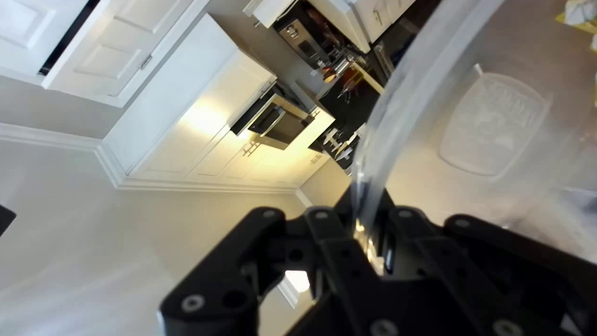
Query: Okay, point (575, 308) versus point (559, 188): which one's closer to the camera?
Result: Point (575, 308) sits closer.
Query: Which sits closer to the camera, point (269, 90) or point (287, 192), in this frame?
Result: I'd say point (269, 90).
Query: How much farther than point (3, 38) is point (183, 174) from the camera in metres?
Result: Something like 1.06 meters.
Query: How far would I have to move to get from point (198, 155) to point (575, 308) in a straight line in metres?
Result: About 2.36 meters apart.
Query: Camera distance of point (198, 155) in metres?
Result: It's roughly 2.33 meters from the lens.
